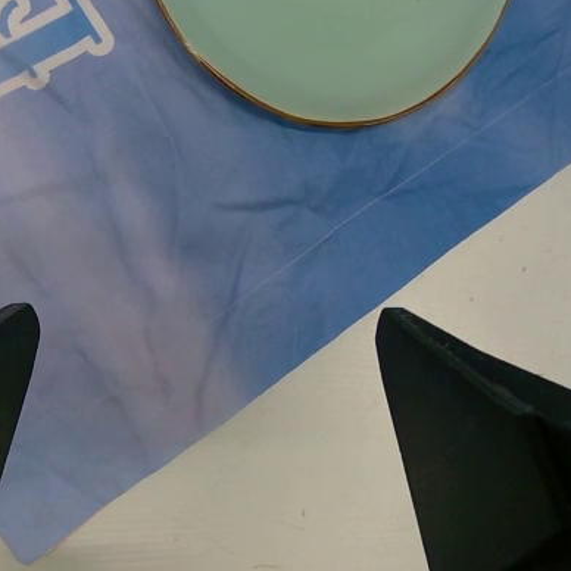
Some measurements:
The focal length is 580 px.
Which way, and how far, should the hand shift sideways to be centered on the plate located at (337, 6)? Report lengths in cm. Digits only. Positive means right.
=> +5.9
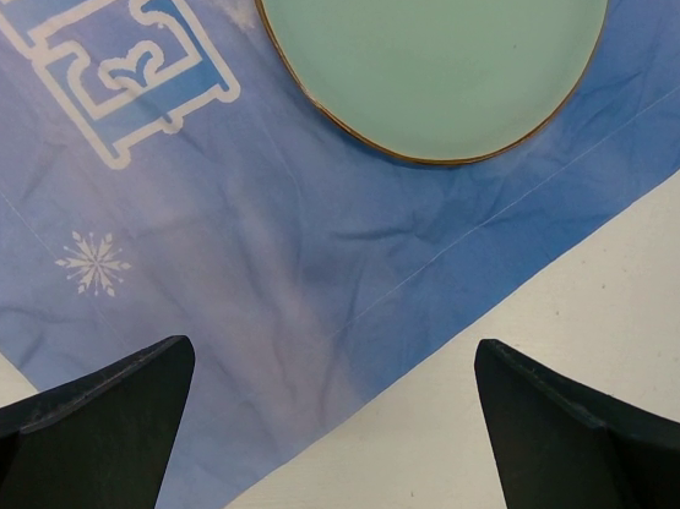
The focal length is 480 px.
Which way, and how far, should the hand shift sideways to be centered on the plate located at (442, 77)? Report lengths in cm. Digits only. Use signs: + is right.
=> +5.5
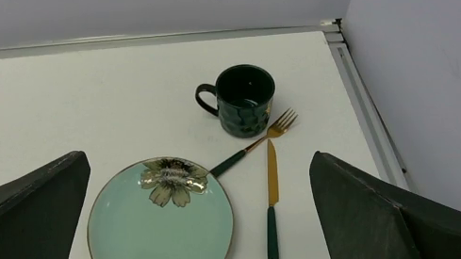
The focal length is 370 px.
Which way, and how far, should the hand shift sideways to be centered on the plate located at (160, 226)? Report lengths in cm. Digits only. Positive means right.
=> -5.0
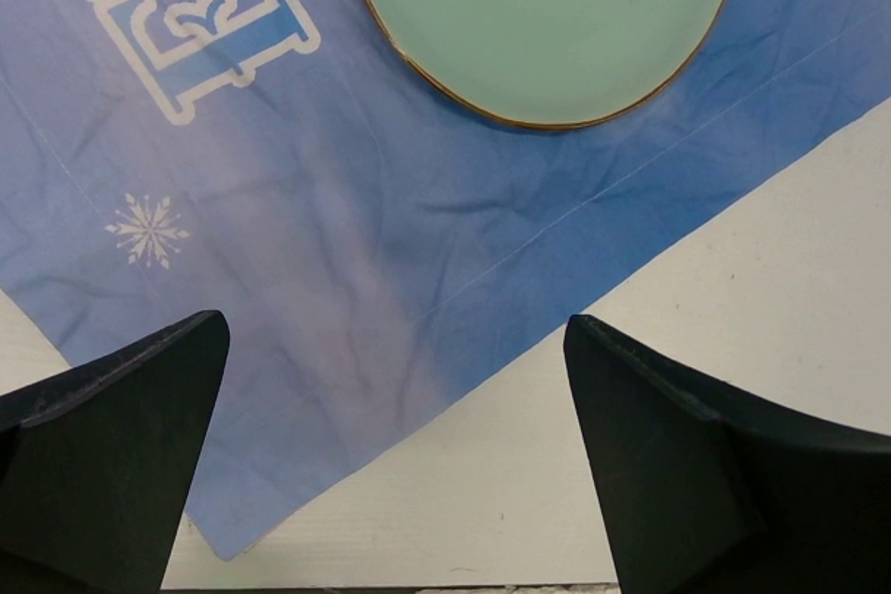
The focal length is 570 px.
Which way, and how far, should the hand shift sideways to be centered on the plate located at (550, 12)? Report lengths in cm. Digits only. Positive means right.
=> +7.0
